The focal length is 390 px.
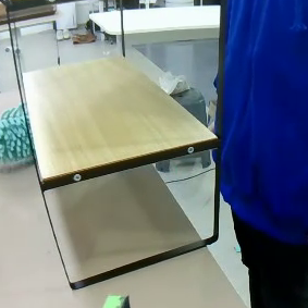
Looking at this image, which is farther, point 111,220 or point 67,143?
point 111,220

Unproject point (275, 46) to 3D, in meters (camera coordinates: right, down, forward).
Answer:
(0.165, -0.153, 0.516)

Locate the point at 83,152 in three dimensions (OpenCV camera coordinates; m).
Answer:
(-0.079, -0.002, 0.432)

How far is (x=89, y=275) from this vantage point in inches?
19.16

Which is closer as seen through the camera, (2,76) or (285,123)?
(285,123)

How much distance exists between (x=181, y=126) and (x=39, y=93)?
26.6 centimetres

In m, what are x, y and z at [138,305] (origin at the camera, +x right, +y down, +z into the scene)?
(-0.022, 0.177, 0.439)

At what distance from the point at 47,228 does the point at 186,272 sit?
22.7 cm

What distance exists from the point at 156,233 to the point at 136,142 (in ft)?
0.547

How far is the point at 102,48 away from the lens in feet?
15.893

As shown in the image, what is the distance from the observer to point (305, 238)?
646 mm

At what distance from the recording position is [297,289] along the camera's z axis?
75.6 cm

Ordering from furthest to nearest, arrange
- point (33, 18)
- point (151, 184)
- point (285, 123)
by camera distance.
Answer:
1. point (33, 18)
2. point (151, 184)
3. point (285, 123)

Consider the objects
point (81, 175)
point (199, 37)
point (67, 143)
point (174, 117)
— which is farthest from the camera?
point (199, 37)

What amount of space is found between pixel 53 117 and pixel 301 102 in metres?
0.343

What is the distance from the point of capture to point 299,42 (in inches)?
19.21

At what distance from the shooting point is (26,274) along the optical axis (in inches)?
19.34

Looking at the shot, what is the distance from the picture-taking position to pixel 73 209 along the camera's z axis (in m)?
0.613

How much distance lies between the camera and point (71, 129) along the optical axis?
1.592ft

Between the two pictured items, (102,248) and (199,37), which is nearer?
(102,248)

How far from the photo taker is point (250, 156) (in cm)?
64.5

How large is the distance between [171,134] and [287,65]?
199 mm

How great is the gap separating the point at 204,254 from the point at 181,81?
6.094 feet
